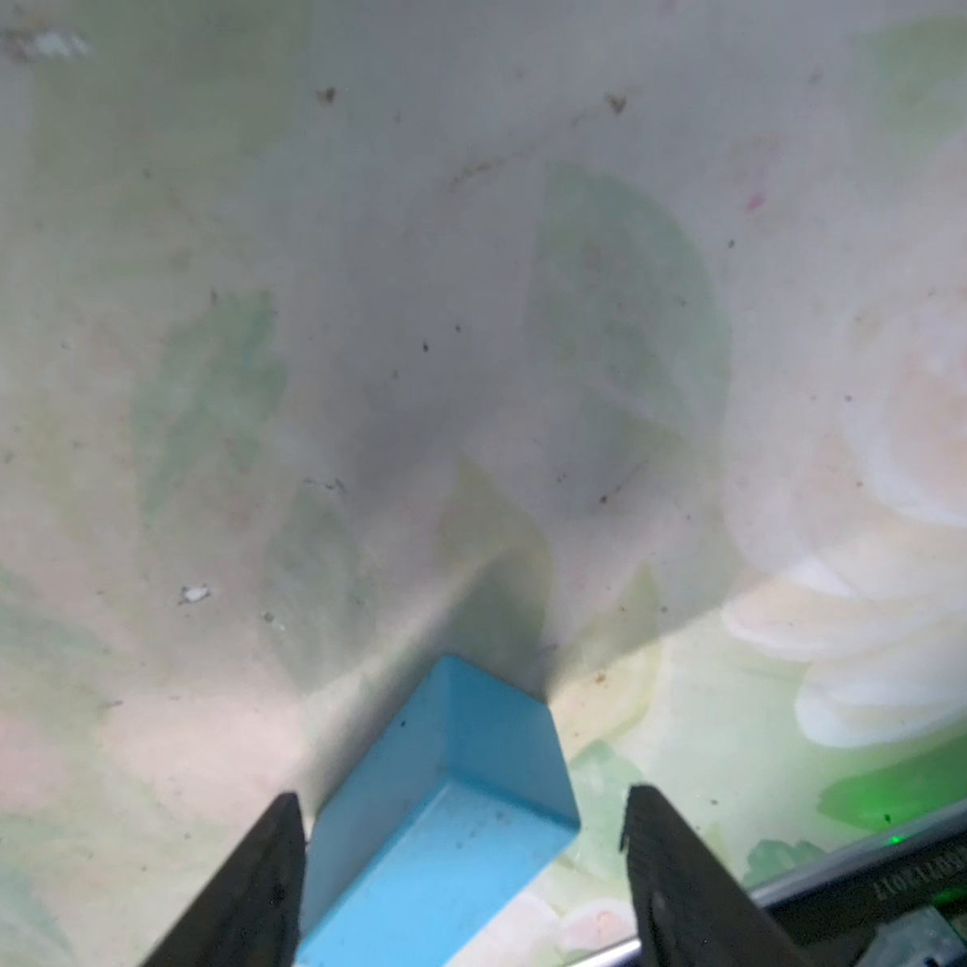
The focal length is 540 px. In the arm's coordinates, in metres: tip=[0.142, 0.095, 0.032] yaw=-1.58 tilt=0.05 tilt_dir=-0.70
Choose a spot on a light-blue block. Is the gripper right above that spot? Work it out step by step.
Light-blue block: pixel (436, 836)
Where the gripper would land: (453, 803)
Offset right in the image ≈ -0.003 m
Offset up in the image ≈ 0.001 m
Image right, in the arm's axes = (cos(yaw), sin(yaw)) = (cos(-1.58), sin(-1.58)) = (-0.009, -1.000)
Image up, in the arm's axes = (-sin(yaw), cos(yaw)) = (1.000, -0.009)
Move = offset right × image right + offset up × image up = -0.003 × (-0.009, -1.000) + 0.001 × (1.000, -0.009) = (0.001, 0.003) m
Target = tip + move = (0.142, 0.095) + (0.001, 0.003) = (0.143, 0.098) m
Distance to move = √(0.001² + 0.003²) = 0.003 m
Lined up (within 0.02 m)? 0.003 < 0.02, so yes
